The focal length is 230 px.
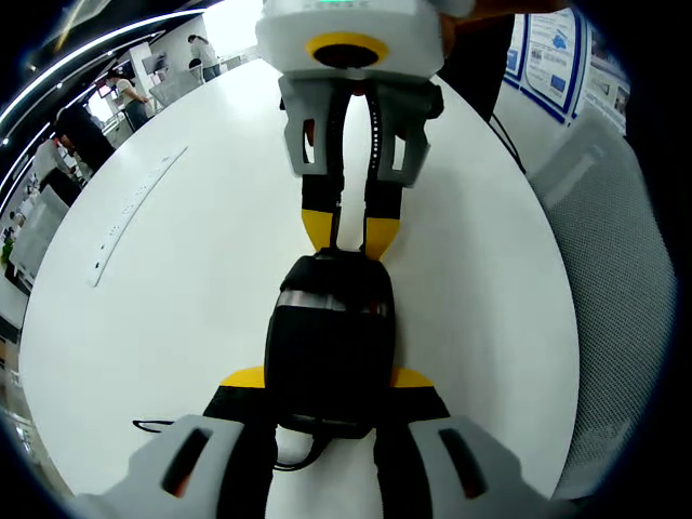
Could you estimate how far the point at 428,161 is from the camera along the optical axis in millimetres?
242

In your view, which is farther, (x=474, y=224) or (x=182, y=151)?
(x=182, y=151)

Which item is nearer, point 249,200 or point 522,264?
point 522,264

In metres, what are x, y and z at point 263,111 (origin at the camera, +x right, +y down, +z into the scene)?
(-0.141, -0.287, 0.359)

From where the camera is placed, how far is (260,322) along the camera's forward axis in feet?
0.504

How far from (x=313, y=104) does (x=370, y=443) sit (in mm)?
207

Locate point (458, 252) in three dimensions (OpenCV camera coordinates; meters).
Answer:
(0.104, -0.006, 0.175)

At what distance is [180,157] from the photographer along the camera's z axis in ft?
0.998

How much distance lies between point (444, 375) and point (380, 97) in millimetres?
173

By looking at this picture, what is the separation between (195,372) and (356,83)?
223 millimetres

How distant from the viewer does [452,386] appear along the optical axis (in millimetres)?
122

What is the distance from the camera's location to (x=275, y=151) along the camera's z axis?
268 mm

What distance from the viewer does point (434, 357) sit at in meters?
0.134

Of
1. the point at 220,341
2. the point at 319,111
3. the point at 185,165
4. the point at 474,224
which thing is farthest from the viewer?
the point at 185,165

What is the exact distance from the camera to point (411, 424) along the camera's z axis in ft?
0.191

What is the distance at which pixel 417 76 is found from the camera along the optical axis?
0.078 metres

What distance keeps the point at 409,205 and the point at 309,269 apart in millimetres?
139
